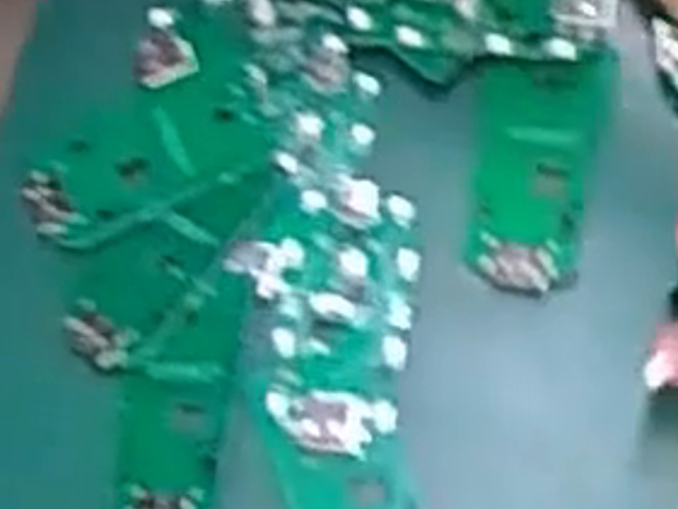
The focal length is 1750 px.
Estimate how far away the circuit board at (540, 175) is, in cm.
42.2
